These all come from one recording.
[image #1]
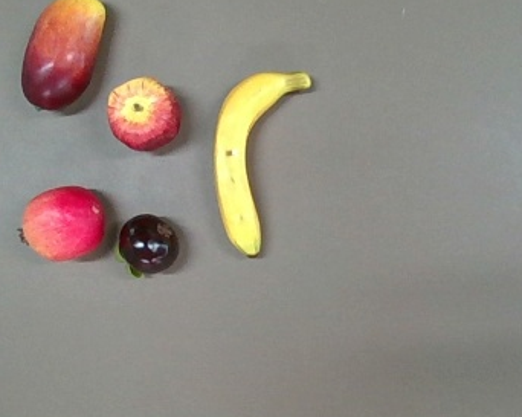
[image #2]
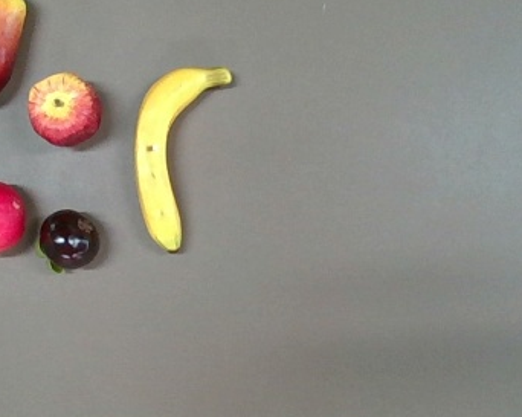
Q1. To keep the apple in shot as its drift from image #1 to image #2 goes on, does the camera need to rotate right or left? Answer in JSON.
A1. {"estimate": "left"}

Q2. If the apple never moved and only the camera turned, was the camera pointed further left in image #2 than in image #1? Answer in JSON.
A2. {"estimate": "no"}

